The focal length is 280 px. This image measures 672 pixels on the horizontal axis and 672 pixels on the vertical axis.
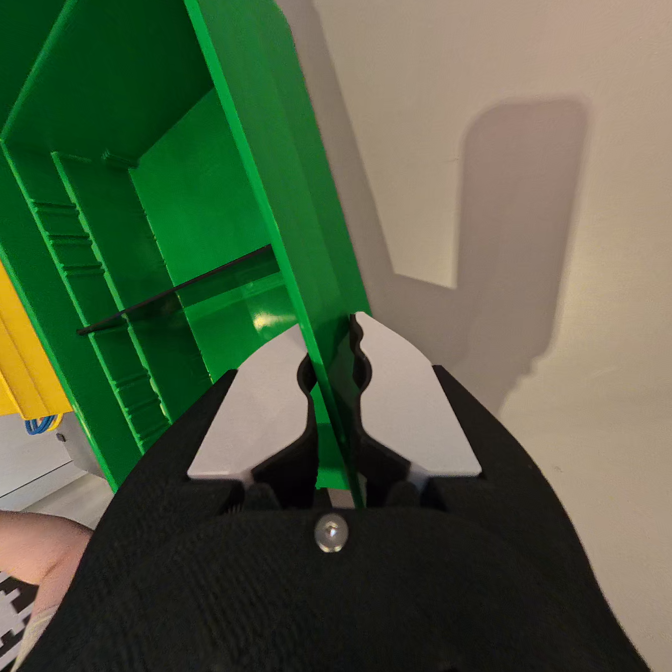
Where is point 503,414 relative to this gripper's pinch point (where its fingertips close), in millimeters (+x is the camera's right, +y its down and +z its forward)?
(102, 55, 25)

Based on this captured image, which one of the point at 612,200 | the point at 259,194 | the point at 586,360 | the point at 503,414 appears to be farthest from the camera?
the point at 503,414

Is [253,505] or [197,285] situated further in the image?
[197,285]

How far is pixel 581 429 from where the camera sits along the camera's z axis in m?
0.152

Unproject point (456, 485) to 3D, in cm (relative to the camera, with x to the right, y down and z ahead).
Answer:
(2.6, 3.3, 6.1)

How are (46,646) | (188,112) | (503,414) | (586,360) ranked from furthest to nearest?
(188,112) → (503,414) → (586,360) → (46,646)

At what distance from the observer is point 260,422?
0.076 metres

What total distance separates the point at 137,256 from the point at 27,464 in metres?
3.096

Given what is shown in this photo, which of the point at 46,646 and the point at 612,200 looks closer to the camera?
the point at 46,646

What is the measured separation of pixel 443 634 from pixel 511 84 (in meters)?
0.189

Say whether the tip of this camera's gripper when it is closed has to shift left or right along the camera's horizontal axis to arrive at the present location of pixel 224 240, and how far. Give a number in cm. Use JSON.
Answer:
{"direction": "left", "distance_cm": 8.4}

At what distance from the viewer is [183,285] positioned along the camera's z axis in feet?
0.567

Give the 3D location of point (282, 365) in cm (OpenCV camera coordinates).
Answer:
(-1.8, 1.0, 9.7)

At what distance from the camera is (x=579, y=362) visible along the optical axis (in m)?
0.144

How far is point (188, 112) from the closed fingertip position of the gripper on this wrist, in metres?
0.192

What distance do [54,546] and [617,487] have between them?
75.3 centimetres

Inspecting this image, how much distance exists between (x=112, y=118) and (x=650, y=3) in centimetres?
28.2

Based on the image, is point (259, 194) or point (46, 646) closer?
point (46, 646)

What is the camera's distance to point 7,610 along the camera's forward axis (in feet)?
2.329

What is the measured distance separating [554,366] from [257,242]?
0.656 ft

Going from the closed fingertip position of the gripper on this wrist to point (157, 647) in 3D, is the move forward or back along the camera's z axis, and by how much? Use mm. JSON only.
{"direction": "back", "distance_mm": 107}

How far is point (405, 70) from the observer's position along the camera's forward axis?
14.4cm

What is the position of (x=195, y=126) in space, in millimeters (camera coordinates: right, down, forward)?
(-101, -150, 201)

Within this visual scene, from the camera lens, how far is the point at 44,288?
0.184m

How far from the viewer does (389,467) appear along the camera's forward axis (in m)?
0.068

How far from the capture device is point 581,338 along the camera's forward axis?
14.1 cm

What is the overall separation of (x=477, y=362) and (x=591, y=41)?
14.5 centimetres
